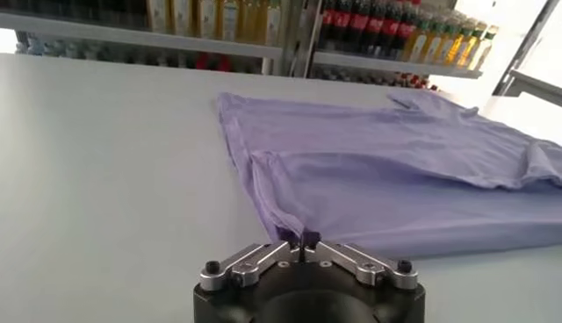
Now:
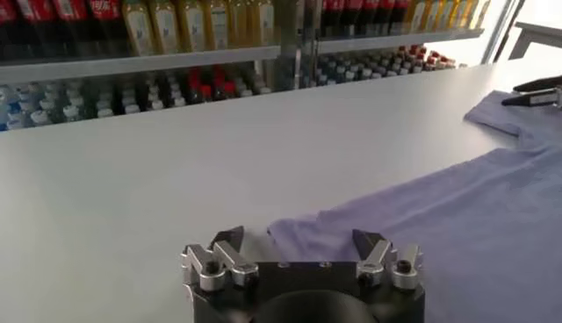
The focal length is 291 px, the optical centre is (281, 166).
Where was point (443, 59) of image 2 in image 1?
[440, 91]
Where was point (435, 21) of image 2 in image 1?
[435, 55]
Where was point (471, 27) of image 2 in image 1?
[471, 68]
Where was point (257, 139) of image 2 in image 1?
[208, 97]
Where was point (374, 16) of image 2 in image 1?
[375, 39]
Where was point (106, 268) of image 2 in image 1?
[50, 142]
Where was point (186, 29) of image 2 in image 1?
[199, 17]
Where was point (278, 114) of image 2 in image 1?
[237, 86]
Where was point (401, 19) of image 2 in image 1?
[401, 47]
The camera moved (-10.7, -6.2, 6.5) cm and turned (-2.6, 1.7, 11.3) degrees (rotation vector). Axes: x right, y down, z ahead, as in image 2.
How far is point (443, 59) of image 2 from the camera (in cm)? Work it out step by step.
In image 1: (440, 91)
Lens distortion: small
Corrected for the turn = (440, 91) rotated by (2.6, -1.7, -11.3) degrees = (412, 49)
Shift in x = 412 - 443 = -31 px
Pixels from centre = 412 - 281 = 131 px
Depth = (focal length * move right - pixels from centre * move ahead) / shift = (291 * (-10.7) - 131 * 6.5) / (-31) = (-3113.7 - 851.5) / (-31) = -3965.2 / (-31) = 127.9 cm
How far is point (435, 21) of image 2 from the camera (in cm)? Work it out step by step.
In image 1: (435, 55)
Lens distortion: small
Corrected for the turn = (435, 55) rotated by (2.6, -1.7, -11.3) degrees = (401, 14)
Shift in x = 401 - 435 = -34 px
Pixels from centre = 401 - 281 = 120 px
Depth = (focal length * move right - pixels from centre * move ahead) / shift = (291 * (-10.7) - 120 * 6.5) / (-34) = (-3113.7 - 780) / (-34) = -3893.7 / (-34) = 114.5 cm
